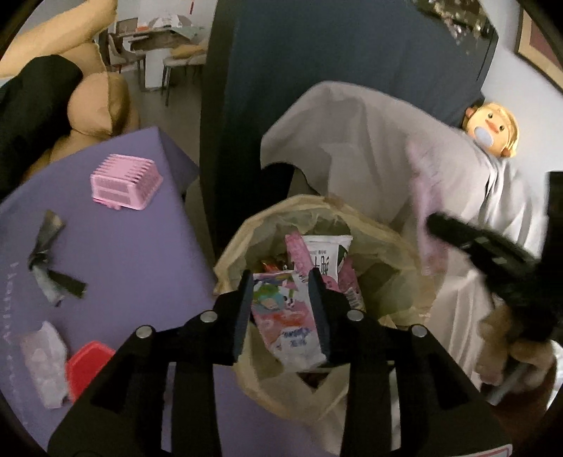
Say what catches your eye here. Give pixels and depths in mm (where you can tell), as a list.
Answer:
- purple table (133, 253): 166 mm
- pink basket (123, 181): 175 mm
- pale wrapper (45, 362)
- red lid (88, 365)
- colourful wrapper (281, 316): 179 mm
- yellowish trash bag (380, 246): 249 mm

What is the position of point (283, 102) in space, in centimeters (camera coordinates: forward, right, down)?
(34.5, 0.8, -22.0)

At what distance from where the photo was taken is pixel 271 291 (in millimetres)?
204

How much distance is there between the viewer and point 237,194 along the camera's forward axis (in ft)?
1.578

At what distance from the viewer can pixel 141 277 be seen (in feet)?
0.507

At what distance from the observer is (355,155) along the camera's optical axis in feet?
0.868

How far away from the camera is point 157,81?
181.9 centimetres

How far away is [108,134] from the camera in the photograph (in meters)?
0.314

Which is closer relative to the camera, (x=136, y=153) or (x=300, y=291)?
(x=300, y=291)

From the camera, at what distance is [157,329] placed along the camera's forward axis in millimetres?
131

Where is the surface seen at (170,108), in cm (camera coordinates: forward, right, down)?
(160.1, -100.3, -106.9)

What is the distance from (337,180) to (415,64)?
1.347 feet

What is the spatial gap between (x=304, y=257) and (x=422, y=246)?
0.413 ft

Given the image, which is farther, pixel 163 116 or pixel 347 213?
pixel 163 116

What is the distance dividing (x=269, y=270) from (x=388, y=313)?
0.154 metres

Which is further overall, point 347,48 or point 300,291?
point 347,48

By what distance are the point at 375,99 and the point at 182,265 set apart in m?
0.324

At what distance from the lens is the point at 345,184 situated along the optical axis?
0.284 metres
